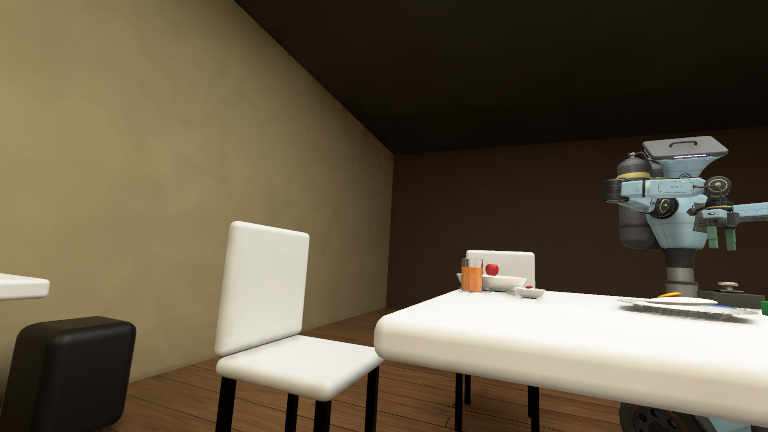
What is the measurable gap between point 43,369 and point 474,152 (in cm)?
580.0

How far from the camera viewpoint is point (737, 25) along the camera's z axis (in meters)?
2.725

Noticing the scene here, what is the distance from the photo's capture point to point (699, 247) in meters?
1.540

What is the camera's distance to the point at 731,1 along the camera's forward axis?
98.25 inches

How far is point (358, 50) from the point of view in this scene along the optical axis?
3.325 metres

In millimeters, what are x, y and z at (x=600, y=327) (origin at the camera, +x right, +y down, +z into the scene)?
(350, 180, 517)

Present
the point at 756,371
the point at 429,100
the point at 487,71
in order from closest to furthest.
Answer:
1. the point at 756,371
2. the point at 487,71
3. the point at 429,100

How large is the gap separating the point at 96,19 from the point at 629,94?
5.047 metres

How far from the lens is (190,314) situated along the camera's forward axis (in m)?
2.385

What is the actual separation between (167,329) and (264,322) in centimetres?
152.4

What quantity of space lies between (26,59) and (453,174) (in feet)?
17.576

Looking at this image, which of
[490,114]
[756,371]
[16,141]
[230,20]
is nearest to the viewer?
[756,371]

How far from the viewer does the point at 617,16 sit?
2.702 meters

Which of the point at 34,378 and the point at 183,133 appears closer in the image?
the point at 34,378

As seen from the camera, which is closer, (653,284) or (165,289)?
(165,289)

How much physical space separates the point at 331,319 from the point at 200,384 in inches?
89.40

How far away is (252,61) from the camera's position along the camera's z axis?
116.51 inches

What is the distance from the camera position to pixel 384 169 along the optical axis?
6010 mm

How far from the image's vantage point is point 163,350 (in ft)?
7.217

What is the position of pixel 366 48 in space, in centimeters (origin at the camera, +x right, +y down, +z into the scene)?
(-18.0, -172.3, 328.7)

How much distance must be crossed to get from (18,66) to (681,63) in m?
5.156

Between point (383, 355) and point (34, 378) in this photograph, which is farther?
point (34, 378)

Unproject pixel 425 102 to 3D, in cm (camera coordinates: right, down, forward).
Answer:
(56.0, -153.2, 431.2)
